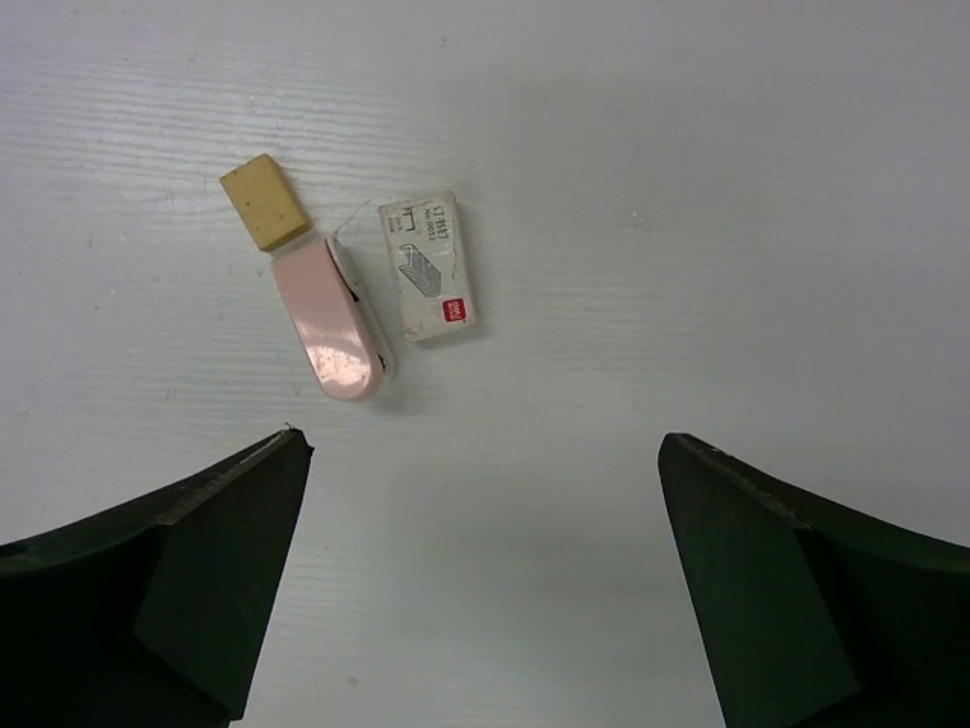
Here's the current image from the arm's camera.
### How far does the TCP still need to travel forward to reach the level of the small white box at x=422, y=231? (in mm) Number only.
110

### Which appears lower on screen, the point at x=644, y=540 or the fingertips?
the point at x=644, y=540

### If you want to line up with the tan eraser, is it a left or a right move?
left

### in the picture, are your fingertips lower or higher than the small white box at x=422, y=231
lower

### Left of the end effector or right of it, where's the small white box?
left

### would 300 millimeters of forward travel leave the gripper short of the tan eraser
no

